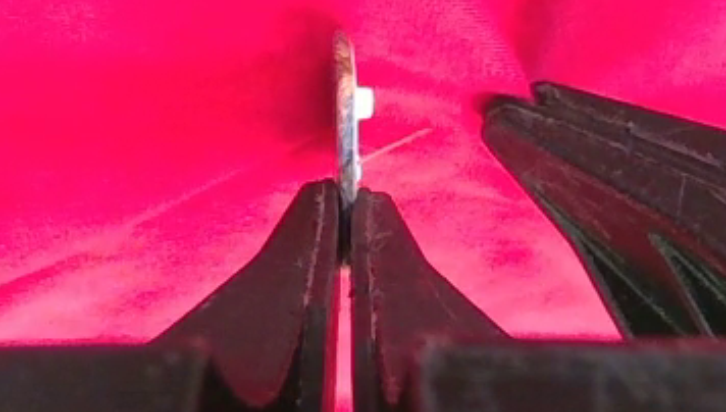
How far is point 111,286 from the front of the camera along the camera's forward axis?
175 millimetres

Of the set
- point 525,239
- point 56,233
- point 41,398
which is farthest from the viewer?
point 525,239

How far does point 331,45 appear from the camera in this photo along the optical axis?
159 mm

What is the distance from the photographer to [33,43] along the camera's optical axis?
0.143m

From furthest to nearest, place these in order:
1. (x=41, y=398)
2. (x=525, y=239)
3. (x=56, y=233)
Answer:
1. (x=525, y=239)
2. (x=56, y=233)
3. (x=41, y=398)

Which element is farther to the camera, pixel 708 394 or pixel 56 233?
pixel 56 233

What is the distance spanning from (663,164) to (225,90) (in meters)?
0.077

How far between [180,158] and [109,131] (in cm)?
1.5

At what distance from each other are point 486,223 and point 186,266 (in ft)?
0.217

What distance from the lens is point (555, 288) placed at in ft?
0.711

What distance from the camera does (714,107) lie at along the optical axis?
8.16 inches

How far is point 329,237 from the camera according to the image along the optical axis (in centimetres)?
12.6

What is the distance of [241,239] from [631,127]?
0.254ft

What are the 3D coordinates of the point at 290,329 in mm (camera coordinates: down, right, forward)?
(12, -7, 89)

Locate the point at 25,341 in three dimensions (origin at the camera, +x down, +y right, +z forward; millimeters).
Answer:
(26, -66, 175)

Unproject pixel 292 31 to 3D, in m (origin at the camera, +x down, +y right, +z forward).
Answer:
(-0.032, -0.013, 0.158)

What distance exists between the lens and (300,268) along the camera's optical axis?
0.348ft

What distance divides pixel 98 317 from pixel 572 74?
10.8 centimetres

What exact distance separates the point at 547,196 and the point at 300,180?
4.7cm

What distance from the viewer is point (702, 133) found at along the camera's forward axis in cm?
14.1

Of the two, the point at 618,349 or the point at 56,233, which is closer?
the point at 618,349

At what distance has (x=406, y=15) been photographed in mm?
161
